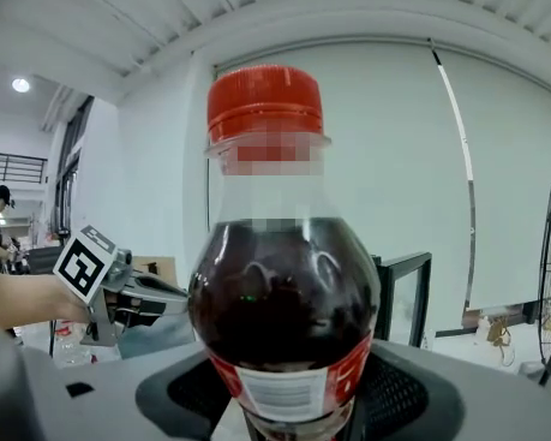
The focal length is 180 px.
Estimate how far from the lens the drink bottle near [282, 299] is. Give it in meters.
~0.053 meters
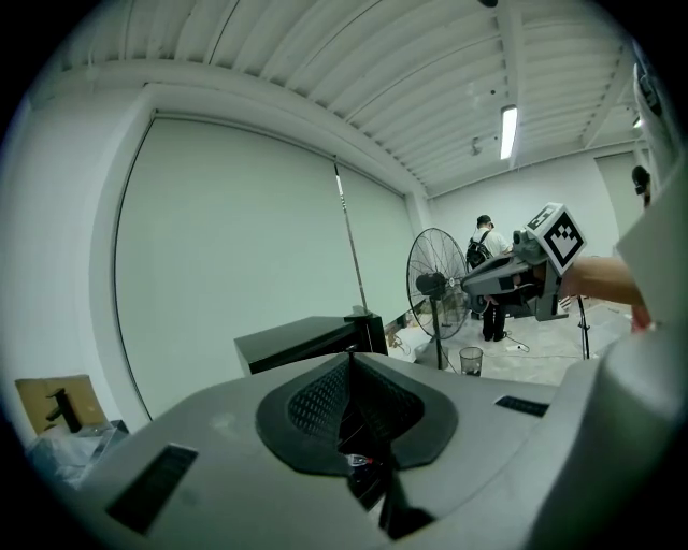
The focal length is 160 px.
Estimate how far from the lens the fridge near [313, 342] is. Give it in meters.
~0.401 meters
